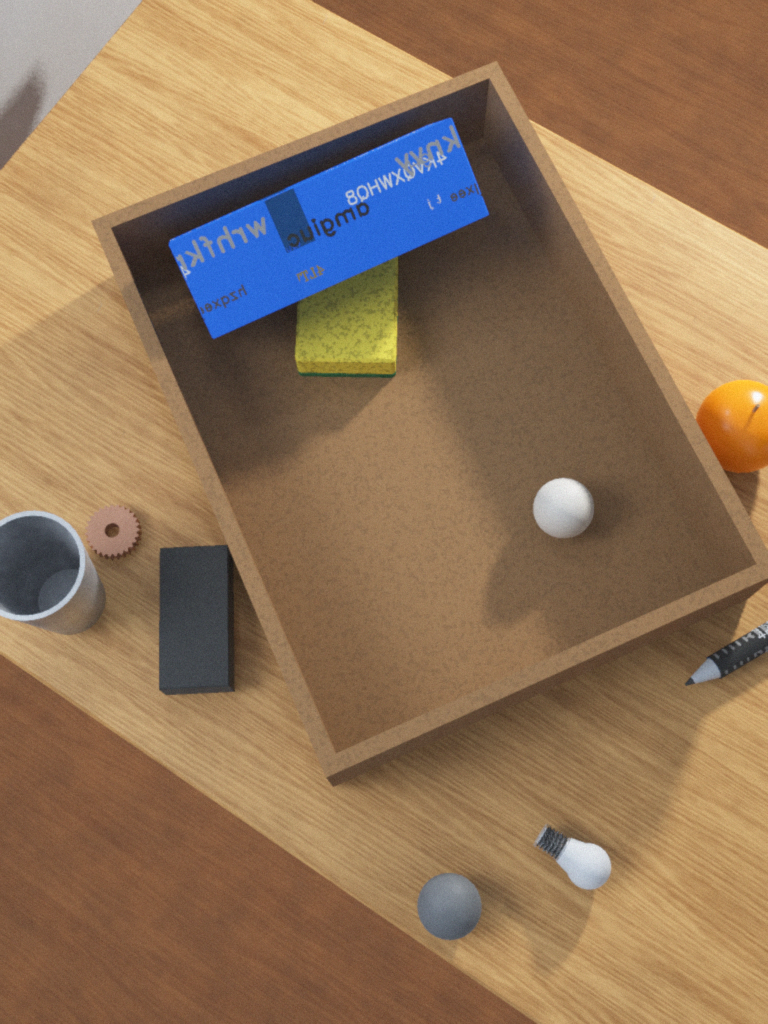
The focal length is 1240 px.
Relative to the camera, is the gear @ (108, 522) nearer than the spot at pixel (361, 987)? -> Yes
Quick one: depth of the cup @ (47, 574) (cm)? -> Around 82.7 cm
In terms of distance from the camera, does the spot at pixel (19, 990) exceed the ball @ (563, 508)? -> Yes
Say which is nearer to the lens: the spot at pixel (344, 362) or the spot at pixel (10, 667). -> The spot at pixel (344, 362)
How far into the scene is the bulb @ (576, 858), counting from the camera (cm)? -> Around 75.5 cm
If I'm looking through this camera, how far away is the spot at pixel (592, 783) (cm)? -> Around 79.1 cm
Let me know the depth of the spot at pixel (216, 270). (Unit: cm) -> Around 78.7 cm
